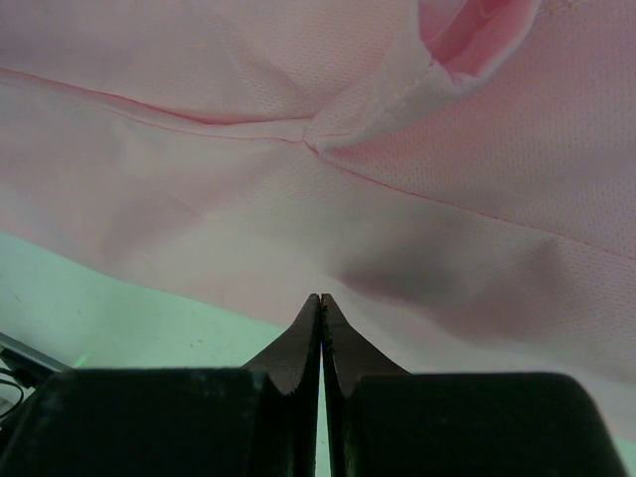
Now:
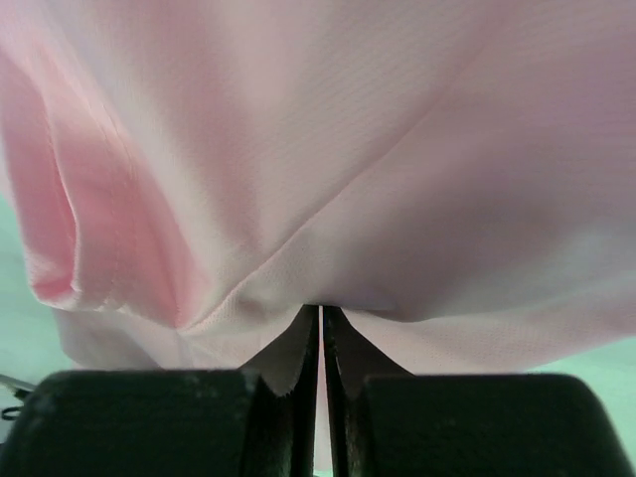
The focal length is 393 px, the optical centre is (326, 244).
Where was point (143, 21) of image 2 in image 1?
out of view
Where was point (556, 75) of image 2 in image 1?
out of view
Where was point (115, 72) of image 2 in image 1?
out of view
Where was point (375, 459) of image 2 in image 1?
on the gripper
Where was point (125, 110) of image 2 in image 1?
out of view
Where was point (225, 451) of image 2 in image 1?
on the gripper
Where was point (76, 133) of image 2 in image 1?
out of view
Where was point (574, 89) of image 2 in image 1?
out of view
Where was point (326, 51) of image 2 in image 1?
out of view
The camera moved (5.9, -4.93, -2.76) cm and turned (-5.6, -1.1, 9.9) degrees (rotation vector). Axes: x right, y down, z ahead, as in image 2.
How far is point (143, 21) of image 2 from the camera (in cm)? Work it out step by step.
Match in image 1: out of view, so can't triangulate
Depth by eye ≈ 10.5 cm
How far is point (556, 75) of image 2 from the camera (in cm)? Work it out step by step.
Match in image 1: out of view, so can't triangulate
Depth by eye ≈ 8.9 cm
